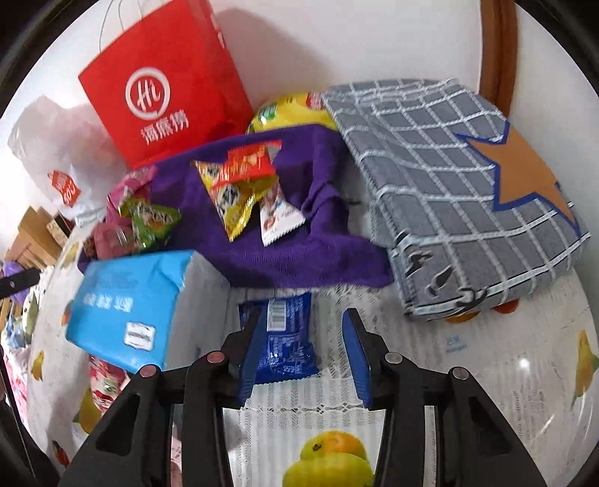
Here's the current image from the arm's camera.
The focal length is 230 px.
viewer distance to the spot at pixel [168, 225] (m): 0.21
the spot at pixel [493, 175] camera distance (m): 0.18
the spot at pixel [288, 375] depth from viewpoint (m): 0.13
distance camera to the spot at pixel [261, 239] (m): 0.20
